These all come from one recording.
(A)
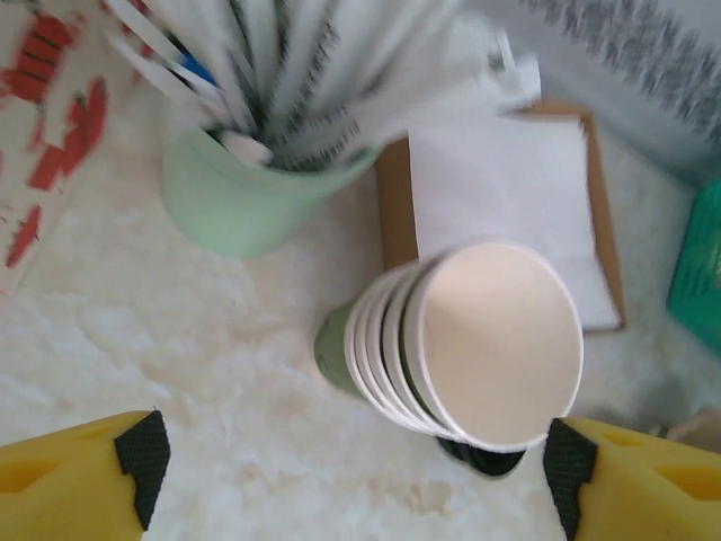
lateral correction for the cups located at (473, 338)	60 mm to the right.
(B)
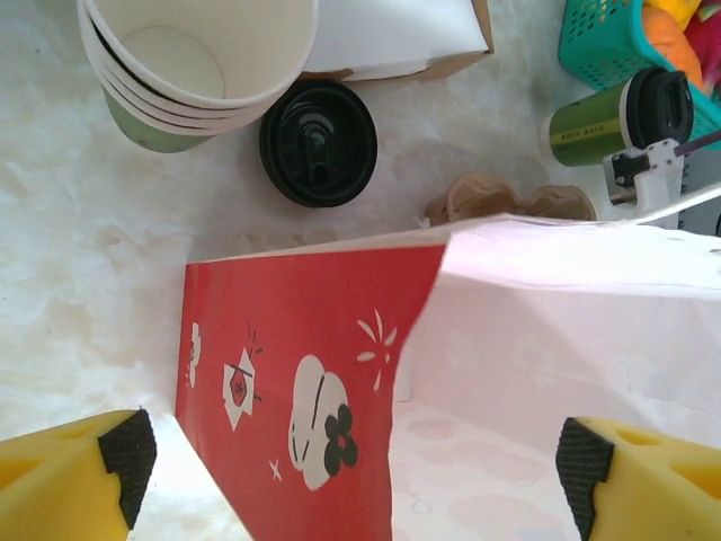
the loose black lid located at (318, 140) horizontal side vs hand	Left.
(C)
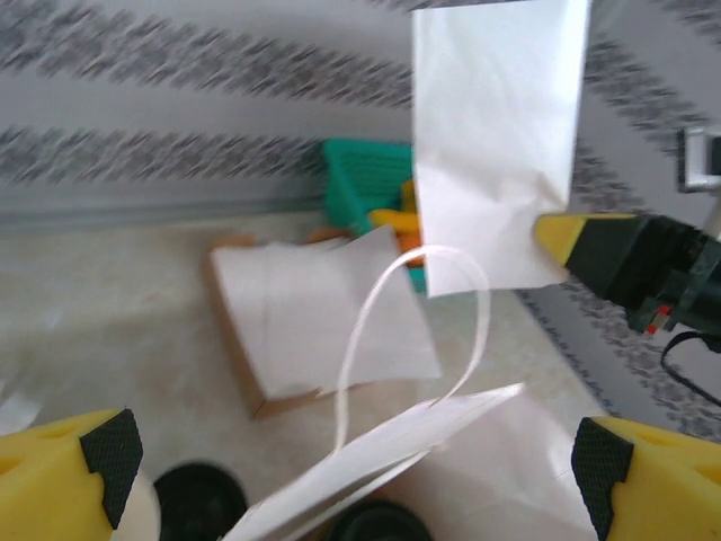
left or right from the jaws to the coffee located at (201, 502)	Left.
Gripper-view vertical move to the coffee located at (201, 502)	Down.
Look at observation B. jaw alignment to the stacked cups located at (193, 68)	96 mm to the left, 67 mm up.
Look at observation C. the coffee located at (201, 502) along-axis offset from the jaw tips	182 mm.
